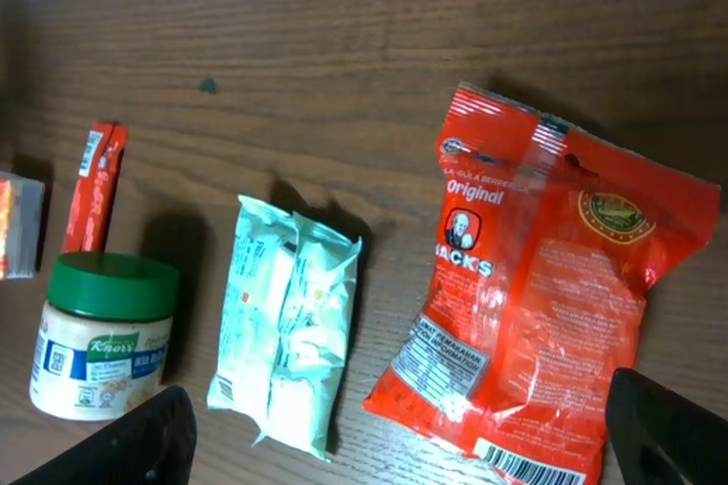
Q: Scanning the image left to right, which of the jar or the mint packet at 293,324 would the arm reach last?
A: the mint packet
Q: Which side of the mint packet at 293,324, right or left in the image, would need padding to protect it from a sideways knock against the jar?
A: left
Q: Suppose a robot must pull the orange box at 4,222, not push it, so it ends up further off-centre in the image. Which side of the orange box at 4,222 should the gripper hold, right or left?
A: left
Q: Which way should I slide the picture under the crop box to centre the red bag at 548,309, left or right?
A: left
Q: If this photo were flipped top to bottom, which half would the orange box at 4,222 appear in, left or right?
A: left
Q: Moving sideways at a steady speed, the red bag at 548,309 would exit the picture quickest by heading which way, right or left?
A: right
